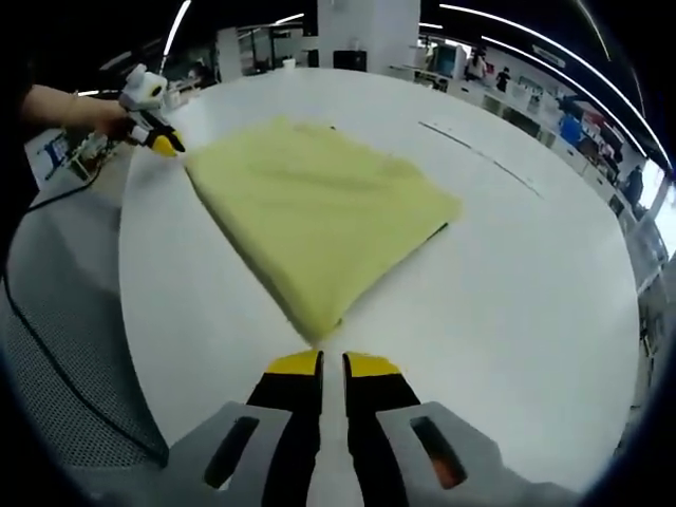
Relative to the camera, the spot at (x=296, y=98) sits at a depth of 51.9cm.
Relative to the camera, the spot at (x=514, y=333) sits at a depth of 13.3cm.
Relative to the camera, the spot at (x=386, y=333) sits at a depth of 14.4cm.
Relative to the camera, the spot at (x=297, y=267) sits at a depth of 17.3cm.
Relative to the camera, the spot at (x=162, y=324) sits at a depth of 14.1cm.
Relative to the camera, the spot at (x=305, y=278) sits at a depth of 16.7cm.
